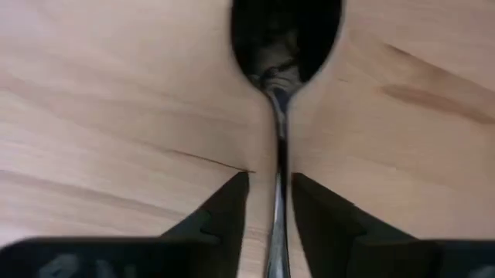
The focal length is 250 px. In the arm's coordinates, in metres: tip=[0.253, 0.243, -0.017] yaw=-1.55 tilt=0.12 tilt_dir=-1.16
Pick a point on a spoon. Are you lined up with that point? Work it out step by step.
Spoon: pixel (280, 46)
Spot straight below the gripper: (270, 180)
Error right in the image: about -0.002 m
Error up in the image: about 0.054 m
Image right, in the arm's axes = (cos(yaw), sin(yaw)) = (cos(-1.55), sin(-1.55)) = (0.021, -1.000)
Image up, in the arm's axes = (-sin(yaw), cos(yaw)) = (1.000, 0.021)
Move = error right * image right + error up * image up = -0.002 * (0.021, -1.000) + 0.054 * (1.000, 0.021) = (0.054, 0.003) m
New position = tip + move = (0.253, 0.243) + (0.054, 0.003) = (0.307, 0.246) m
Distance to move = sqrt(0.054^2 + 0.003^2) = 0.054 m
Lined up (within 0.02 m)? 0.054 >= 0.02, so no
